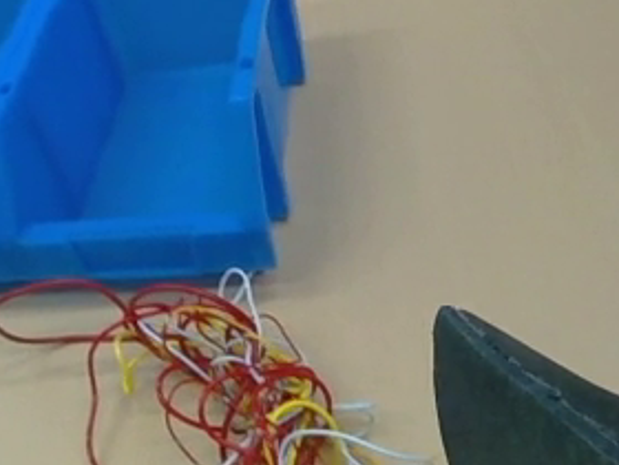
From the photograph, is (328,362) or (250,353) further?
(328,362)

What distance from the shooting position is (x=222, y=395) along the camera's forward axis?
0.419 m

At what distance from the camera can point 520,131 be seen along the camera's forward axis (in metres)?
0.555

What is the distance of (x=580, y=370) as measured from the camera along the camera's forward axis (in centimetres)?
43.0

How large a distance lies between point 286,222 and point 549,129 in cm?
17.2

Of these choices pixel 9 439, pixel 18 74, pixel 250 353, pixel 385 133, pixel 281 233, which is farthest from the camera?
pixel 385 133

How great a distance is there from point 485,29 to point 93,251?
1.089 ft

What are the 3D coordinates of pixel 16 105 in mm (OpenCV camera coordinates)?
(-163, -71, 472)

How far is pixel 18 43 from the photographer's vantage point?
0.506 m

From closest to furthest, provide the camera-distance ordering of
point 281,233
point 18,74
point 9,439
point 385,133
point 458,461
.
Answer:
1. point 458,461
2. point 9,439
3. point 18,74
4. point 281,233
5. point 385,133

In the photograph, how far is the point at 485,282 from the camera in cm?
47.7

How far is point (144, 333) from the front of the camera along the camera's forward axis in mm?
458

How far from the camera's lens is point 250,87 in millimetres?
440

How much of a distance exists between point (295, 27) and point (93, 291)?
226mm

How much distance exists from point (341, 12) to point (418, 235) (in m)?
0.250

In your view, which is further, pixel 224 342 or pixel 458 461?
pixel 224 342

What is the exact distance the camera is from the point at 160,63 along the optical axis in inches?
25.36

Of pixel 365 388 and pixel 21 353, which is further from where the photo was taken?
pixel 21 353

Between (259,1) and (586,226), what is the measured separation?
22.0 cm

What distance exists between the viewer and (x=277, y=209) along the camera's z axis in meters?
0.520

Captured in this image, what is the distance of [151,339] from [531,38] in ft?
1.133

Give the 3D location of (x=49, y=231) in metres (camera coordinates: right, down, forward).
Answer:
(-0.143, -0.001, 0.470)

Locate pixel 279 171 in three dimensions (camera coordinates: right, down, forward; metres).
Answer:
(-0.018, -0.035, 0.510)
